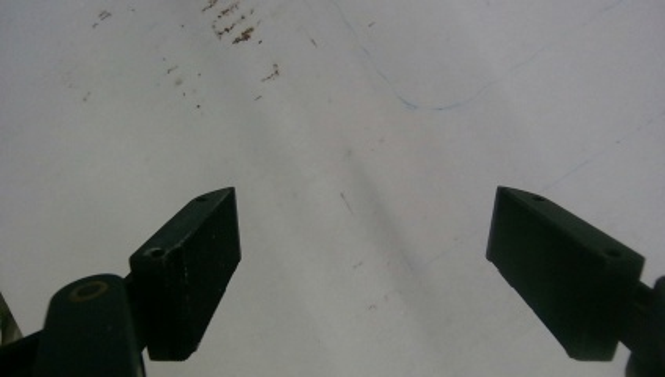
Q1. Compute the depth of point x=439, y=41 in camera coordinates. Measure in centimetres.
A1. 21.5 centimetres from the camera.

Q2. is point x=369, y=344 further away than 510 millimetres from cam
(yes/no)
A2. no

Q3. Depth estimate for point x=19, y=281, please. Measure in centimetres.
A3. The camera is 23.4 centimetres from point x=19, y=281.

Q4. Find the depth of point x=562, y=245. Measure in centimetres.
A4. Roughly 7.3 centimetres from the viewpoint.

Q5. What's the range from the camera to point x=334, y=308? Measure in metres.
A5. 0.213 metres from the camera.

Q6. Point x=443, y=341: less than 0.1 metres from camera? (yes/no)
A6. no

